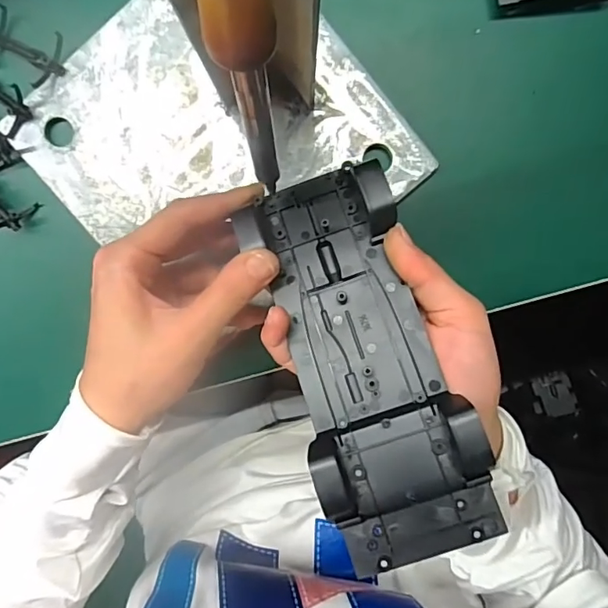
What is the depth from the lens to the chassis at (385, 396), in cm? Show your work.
Edge pixels: (306, 180), (432, 556)
True size across the view ≈ 19.3 cm
Size in the image = √((432 − 306)² + (556 − 180)²) = 397 px
Focal length ≈ 500 px
Depth = focal length × true size / size in the image = 500 × 19.3 / 397 = 24.3 cm
